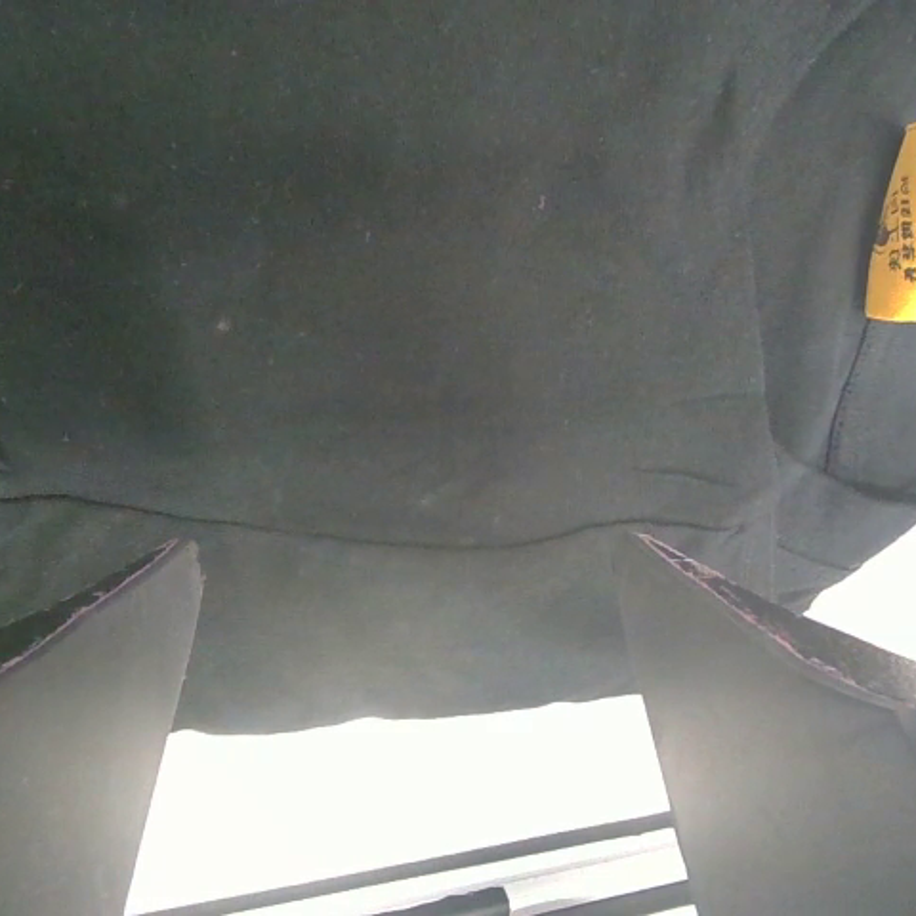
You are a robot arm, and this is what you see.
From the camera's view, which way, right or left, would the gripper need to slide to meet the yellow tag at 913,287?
Right.

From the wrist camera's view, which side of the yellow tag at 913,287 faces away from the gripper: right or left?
Right.

